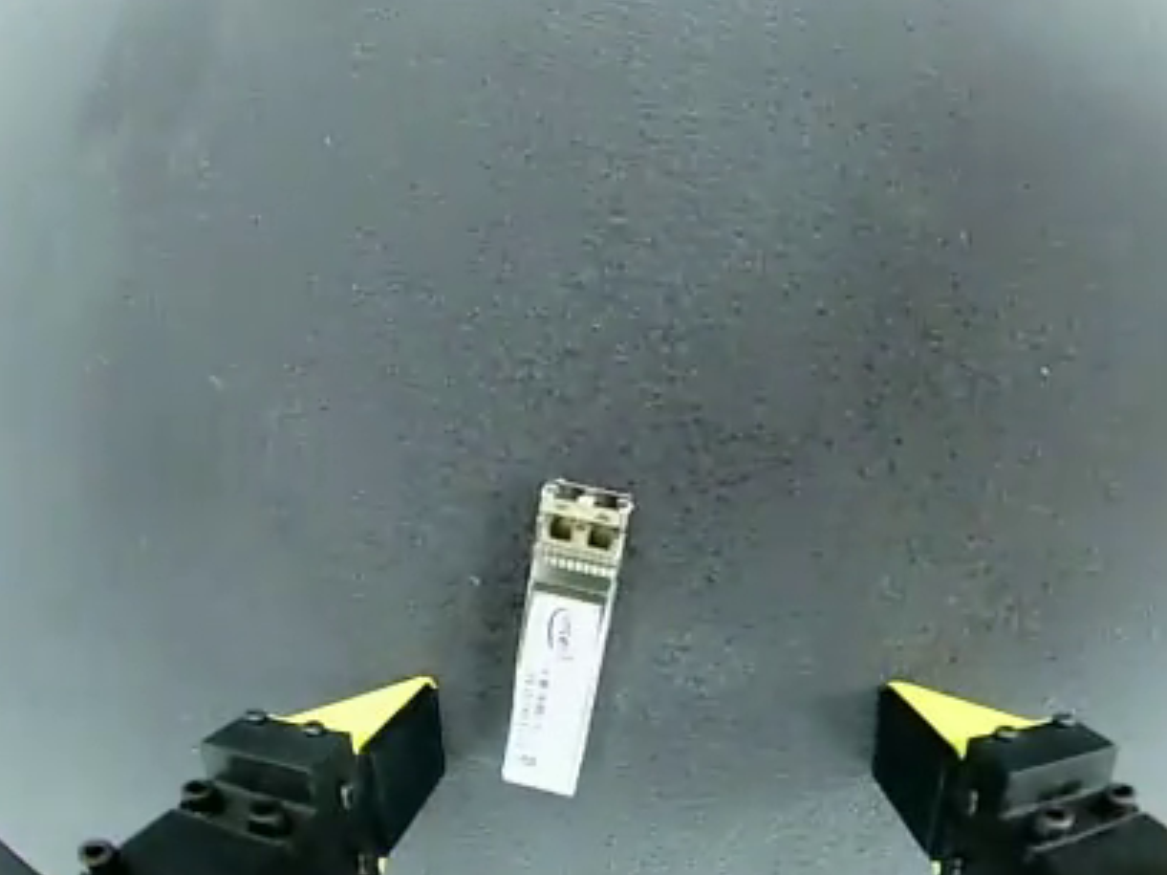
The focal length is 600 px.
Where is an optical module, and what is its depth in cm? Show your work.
Location: (566, 675)
Edge pixels: (523, 630), (605, 645)
Span in pixels = √((605 - 523)² + (645 - 630)²) = 83 px
Real span ≈ 1.3 cm
Distance from the camera = focal length × real span / span in pixels = 600 × 1.3 / 83 = 9.4 cm
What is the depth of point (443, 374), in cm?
9.9
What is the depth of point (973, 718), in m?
0.09
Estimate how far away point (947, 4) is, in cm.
9.2
